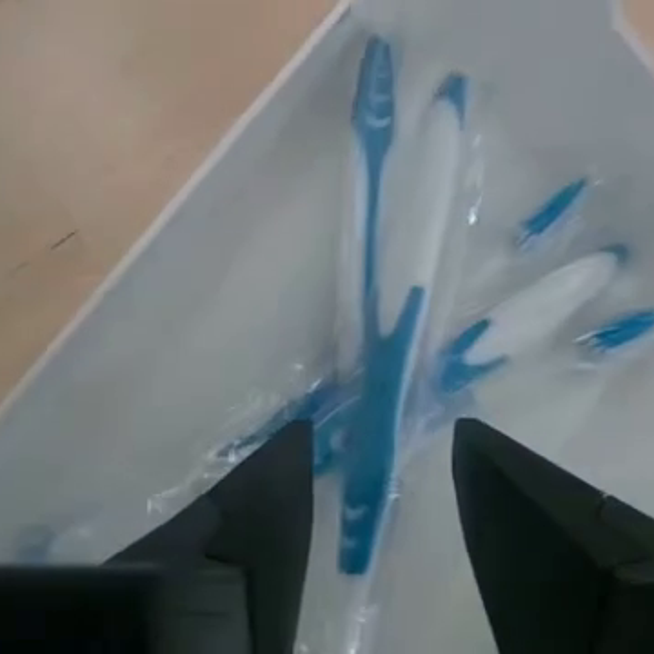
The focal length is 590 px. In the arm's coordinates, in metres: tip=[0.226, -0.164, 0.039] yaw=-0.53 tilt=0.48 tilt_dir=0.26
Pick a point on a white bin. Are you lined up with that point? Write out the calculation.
White bin: at (118, 391)
Spot straight below the gripper: (331, 410)
Gap right in the image: about -0.049 m
Gap up in the image: about 0.004 m
Image right, in the arm's axes = (cos(yaw), sin(yaw)) = (cos(-0.53), sin(-0.53)) = (0.863, -0.506)
Image up, in the arm's axes = (-sin(yaw), cos(yaw)) = (0.506, 0.863)
Move = gap right * image right + gap up * image up = -0.049 * (0.863, -0.506) + 0.004 * (0.506, 0.863) = (-0.040, 0.028) m
Goal = tip + move = (0.226, -0.164) + (-0.040, 0.028) = (0.186, -0.136) m
Length of the move = sqrt((-0.040)^2 + 0.028^2) = 0.049 m
Lined up (within 0.02 m)? 0.049 >= 0.02, so no
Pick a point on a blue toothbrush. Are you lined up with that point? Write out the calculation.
Blue toothbrush: at (376, 346)
Spot straight below the gripper: (331, 410)
Gap right in the image: about 0.013 m
Gap up in the image: about 0.016 m
Image right, in the arm's axes = (cos(yaw), sin(yaw)) = (cos(-0.53), sin(-0.53)) = (0.863, -0.506)
Image up, in the arm's axes = (-sin(yaw), cos(yaw)) = (0.506, 0.863)
Move = gap right * image right + gap up * image up = 0.013 * (0.863, -0.506) + 0.016 * (0.506, 0.863) = (0.019, 0.007) m
Goal = tip + move = (0.226, -0.164) + (0.019, 0.007) = (0.245, -0.157) m
Length of the move = sqrt(0.019^2 + 0.007^2) = 0.02025 m
Lined up (within 0.02 m)? 0.02025 >= 0.02, so no
